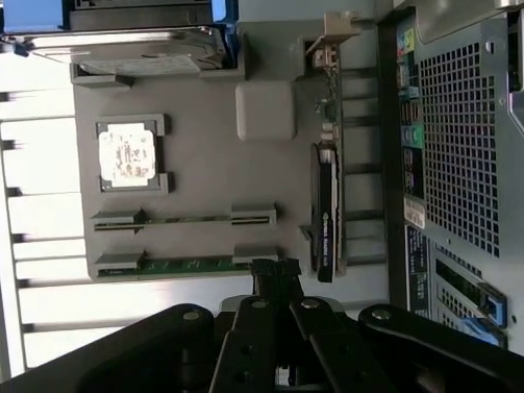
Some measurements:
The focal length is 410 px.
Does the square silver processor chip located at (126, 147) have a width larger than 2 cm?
yes
